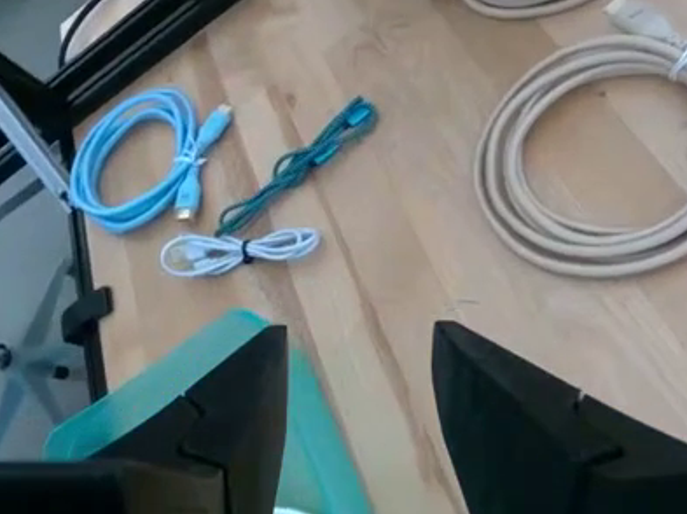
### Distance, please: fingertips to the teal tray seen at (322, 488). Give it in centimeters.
approximately 25.9cm

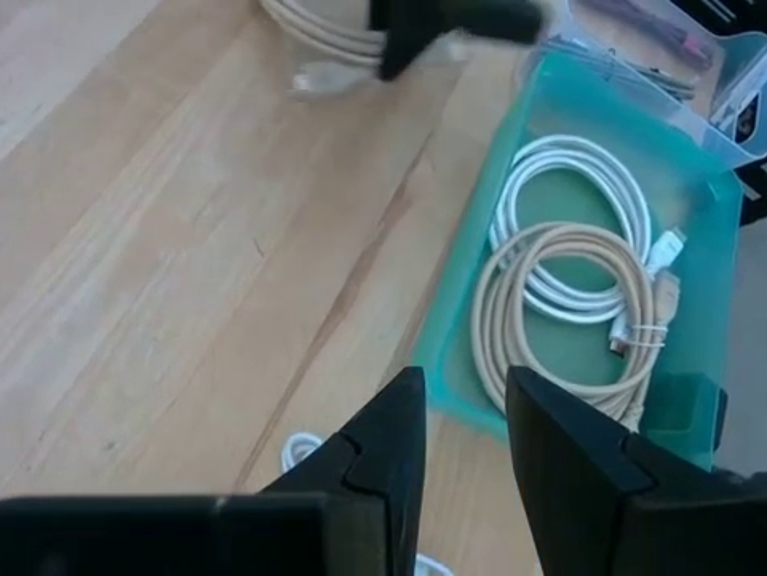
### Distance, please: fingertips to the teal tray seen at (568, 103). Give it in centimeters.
approximately 34.6cm

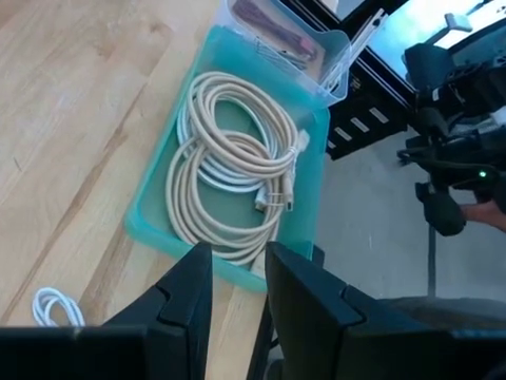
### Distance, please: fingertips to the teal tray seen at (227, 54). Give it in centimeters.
approximately 35.8cm

